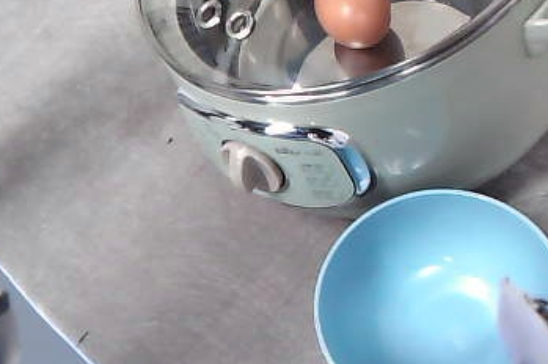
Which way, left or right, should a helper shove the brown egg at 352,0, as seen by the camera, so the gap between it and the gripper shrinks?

Left.

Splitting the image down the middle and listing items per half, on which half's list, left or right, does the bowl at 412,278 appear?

Right.

